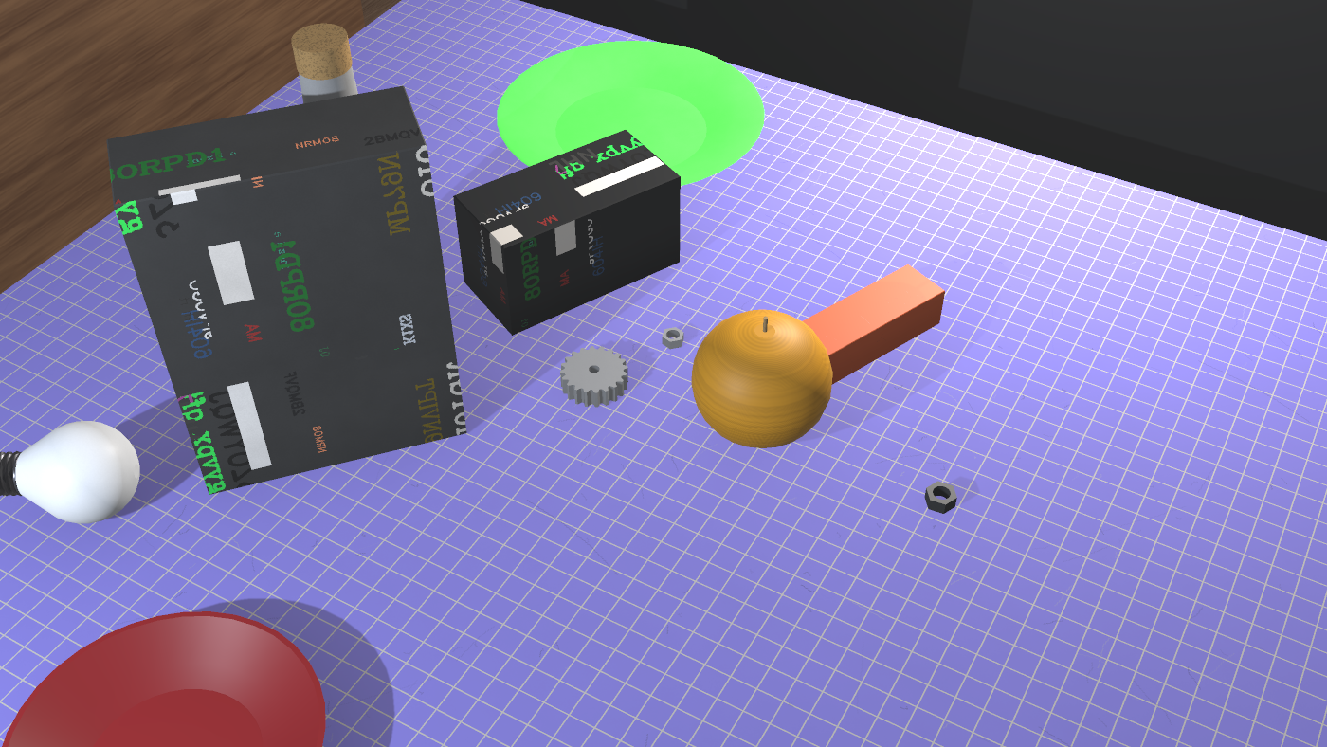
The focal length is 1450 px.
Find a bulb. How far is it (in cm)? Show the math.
Pixel: (74, 472)
Edges: (70, 423), (70, 521)
Size in the image = 521 - 423 = 98 px
True size ≈ 5.5 cm
Distance from the camera = focal length * true size / size in the image = 1450 * 5.5 / 98 = 81.4 cm
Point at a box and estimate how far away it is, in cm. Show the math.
Pixel: (569, 229)
Edges: (462, 273), (680, 189)
Size in the image = sqrt((680 - 462)^2 + (273 - 189)^2) = 234 px
True size ≈ 15.6 cm
Distance from the camera = focal length * true size / size in the image = 1450 * 15.6 / 234 = 96.7 cm
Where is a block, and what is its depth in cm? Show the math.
Pixel: (877, 319)
Edges: (862, 288), (894, 348)
Size in the image = sqrt((894 - 862)^2 + (348 - 288)^2) = 68 px
True size ≈ 4.4 cm
Distance from the camera = focal length * true size / size in the image = 1450 * 4.4 / 68 = 93.8 cm
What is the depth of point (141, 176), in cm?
72.3
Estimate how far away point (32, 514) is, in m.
0.844
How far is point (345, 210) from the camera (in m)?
0.752
